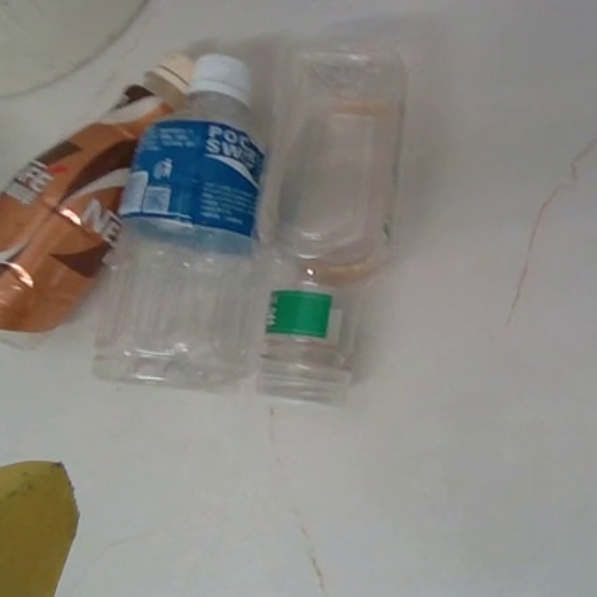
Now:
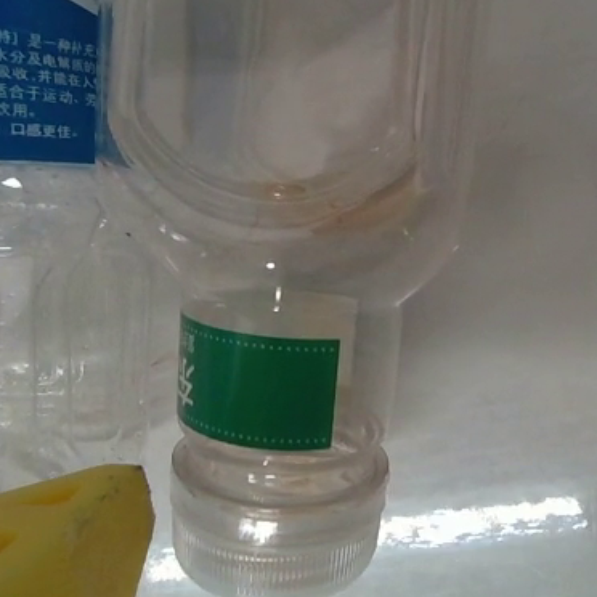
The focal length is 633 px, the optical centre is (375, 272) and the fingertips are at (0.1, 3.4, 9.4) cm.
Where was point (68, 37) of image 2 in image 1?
[246, 191]
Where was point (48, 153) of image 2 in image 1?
[234, 228]
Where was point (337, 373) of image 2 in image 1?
[331, 309]
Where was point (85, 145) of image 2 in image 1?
[245, 227]
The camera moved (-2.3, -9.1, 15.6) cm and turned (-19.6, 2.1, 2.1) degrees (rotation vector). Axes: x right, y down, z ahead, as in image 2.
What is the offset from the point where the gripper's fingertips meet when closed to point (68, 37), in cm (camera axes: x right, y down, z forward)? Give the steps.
In image 1: (246, 191)
Lens distortion: small
Corrected for the turn = (246, 191) rotated by (19.6, -2.1, -2.1) degrees = (198, -45)
Disparity in x = 198 - 68 = 130 px
Pixels from centre = 198 - 375 = -177 px
Depth = (focal length · move right - pixels from centre · move ahead) / disparity = (633 · (-2.3) - (-177) · 15.6) / 130 = (-1455.9 - (-2761.2)) / 130 = 1305.3 / 130 = 10.0 cm
Right of the camera = (x - centre x) · depth / focal length = (68 - 375) · 10.0 / 633 = -4.8 cm
Down from the camera = (y - centre y) · depth / focal length = (37 - 272) · 10.0 / 633 = -3.7 cm
From the fingertips = (right, down, depth) - fingertips = (-4.8, -3.7, 10.0) - (0.1, 3.4, 9.4) = (-4.9, -7.1, 0.6) cm
Between the fingers? no
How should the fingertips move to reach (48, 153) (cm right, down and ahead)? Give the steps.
In image 1: (234, 228)
Lens distortion: small
Corrected for the turn = (234, 228) rotated by (19.6, -2.1, -2.1) degrees = (190, 1)
Disparity in y = 1 - 153 = -152 px
Pixels from centre = 1 - 272 = -271 px
Depth = (focal length · move down - pixels from centre · move ahead) / disparity = (633 · (-9.1) - (-271) · 15.6) / (-152) = (-5760.3 - (-4227.6)) / (-152) = -1532.7 / (-152) = 10.1 cm
Right of the camera = (x - centre x) · depth / focal length = (48 - 375) · 10.1 / 633 = -5.2 cm
Down from the camera = (y - centre y) · depth / focal length = (153 - 272) · 10.1 / 633 = -1.9 cm
From the fingertips = (right, down, depth) - fingertips = (-5.2, -1.9, 10.1) - (0.1, 3.4, 9.4) = (-5.3, -5.3, 0.7) cm
Between the fingers? no
